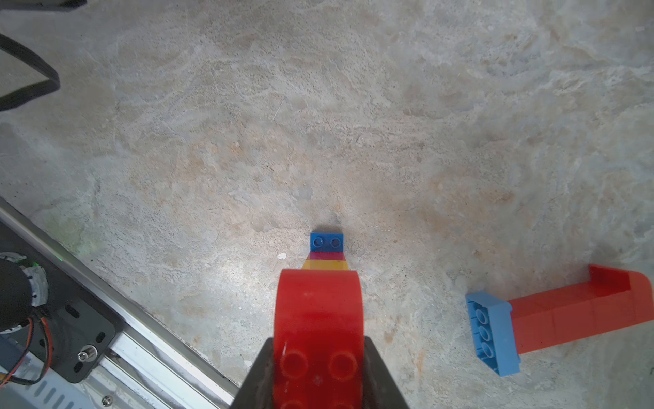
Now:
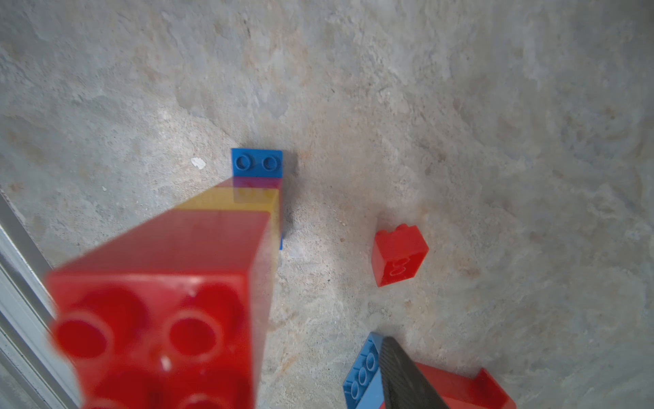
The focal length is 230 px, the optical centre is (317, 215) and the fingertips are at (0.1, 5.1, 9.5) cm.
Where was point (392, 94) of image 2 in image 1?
[365, 137]
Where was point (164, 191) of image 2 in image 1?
[272, 286]
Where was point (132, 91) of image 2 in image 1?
[231, 242]
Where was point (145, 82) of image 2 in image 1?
[235, 232]
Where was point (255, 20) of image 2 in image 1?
[272, 161]
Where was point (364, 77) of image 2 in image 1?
[343, 142]
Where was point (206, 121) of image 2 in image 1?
[274, 230]
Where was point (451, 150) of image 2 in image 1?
[423, 136]
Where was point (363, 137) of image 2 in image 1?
[364, 172]
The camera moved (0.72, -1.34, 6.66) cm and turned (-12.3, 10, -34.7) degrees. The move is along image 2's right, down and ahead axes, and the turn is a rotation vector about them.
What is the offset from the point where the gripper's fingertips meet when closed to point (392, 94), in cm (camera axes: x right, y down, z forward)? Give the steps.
In image 1: (365, 137)
Lens distortion: small
Without the rotation = (365, 137) rotated by (12.3, -10, 34.7) degrees = (381, 117)
Parallax in y = 117 - 94 = 23 px
Pixels from centre = 117 - 215 = -98 px
Depth = (focal length · move down - pixels from centre · move ahead) / parallax = (230 · (-1.34) - (-98) · 6.66) / 23 = (-308.2 - (-652.68)) / 23 = 344.48 / 23 = 15.0 cm
Right of the camera ≈ 4.9 cm
Down from the camera ≈ -7.4 cm
Offset = (right, down, depth) - fingertips = (4.9, -7.4, 15.0) - (0.1, 5.1, 9.5) = (4.8, -12.5, 5.5) cm
If I closed now, would that point be between the fingertips? no
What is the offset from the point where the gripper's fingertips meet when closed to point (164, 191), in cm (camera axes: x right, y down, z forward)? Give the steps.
In image 1: (272, 286)
Lens distortion: small, but non-square pixels can throw off triangulation
Estimated depth ≈ 16.3 cm
Right of the camera = (x - centre x) · depth / focal length = (164 - 317) · 16.3 / 230 = -10.8 cm
Down from the camera = (y - centre y) · depth / focal length = (191 - 215) · 16.3 / 230 = -1.7 cm
Offset = (right, down, depth) - fingertips = (-10.8, -1.7, 16.3) - (0.1, 5.1, 9.5) = (-10.9, -6.8, 6.8) cm
If I closed now, would that point be between the fingertips? no
